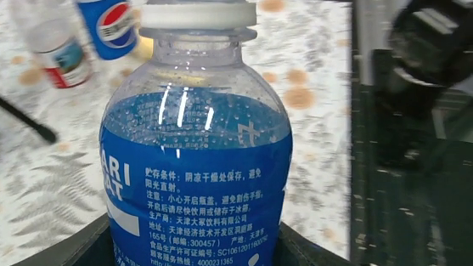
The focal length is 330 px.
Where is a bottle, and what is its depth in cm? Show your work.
Pixel: (47, 32)
Opposite edges: (23, 36), (61, 16)
Span in pixels = √((61 − 23)² + (36 − 16)²) = 43 px
Actual span ≈ 5.2 cm
Depth = focal length × actual span ÷ span in pixels = 330 × 5.2 ÷ 43 = 39.9 cm
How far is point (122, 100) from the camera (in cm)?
9.2
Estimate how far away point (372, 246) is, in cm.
34.1
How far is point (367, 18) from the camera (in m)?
0.523
